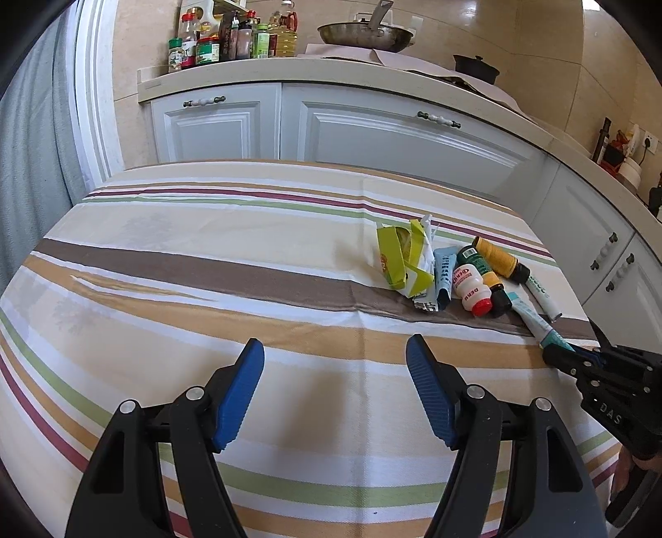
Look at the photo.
### Give me the range from the camera to point (523, 143). Round it. Don't use digits.
fifty-one centimetres

### Find the depth of point (247, 440). Round it. Don't use digits.
eleven centimetres

### What distance separates point (378, 253) from the camera? Round it. Don't use digits.
twenty-two centimetres

